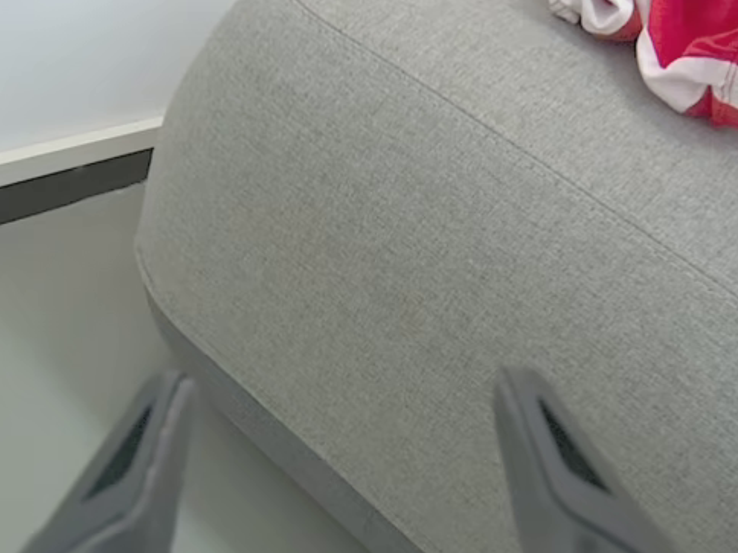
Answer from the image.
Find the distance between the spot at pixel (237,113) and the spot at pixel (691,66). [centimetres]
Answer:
About 22.7 centimeters
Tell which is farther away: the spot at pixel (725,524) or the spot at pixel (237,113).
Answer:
The spot at pixel (237,113)
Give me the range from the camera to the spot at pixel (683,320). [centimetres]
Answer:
About 32.6 centimeters
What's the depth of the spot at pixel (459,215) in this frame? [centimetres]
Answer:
About 35.9 centimeters
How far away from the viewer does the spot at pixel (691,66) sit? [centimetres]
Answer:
About 35.9 centimeters
